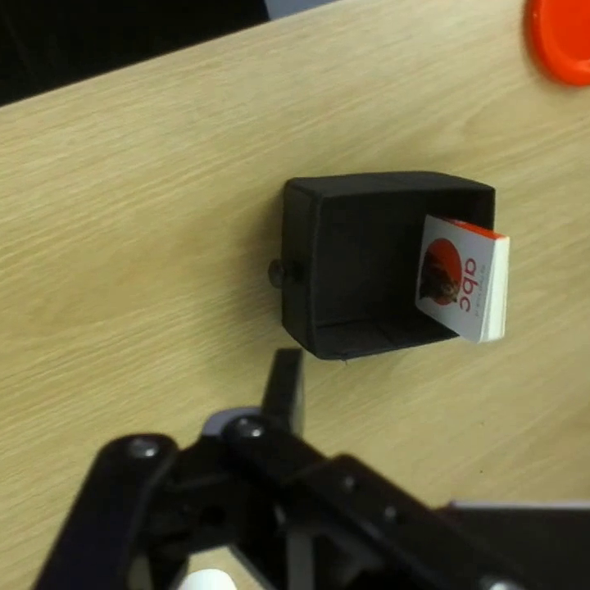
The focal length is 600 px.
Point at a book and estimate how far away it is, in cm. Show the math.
Position in the image: (461, 279)
Endpoints: (457, 335), (469, 223)
Span in pixels = sqrt((469 - 457)^2 + (335 - 223)^2) = 113 px
Physical span ≈ 9.9 cm
Depth = focal length * physical span / span in pixels = 600 * 9.9 / 113 = 52.6 cm
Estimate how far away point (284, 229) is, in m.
0.492
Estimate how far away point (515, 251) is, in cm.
62.6
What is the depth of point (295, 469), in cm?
9.9
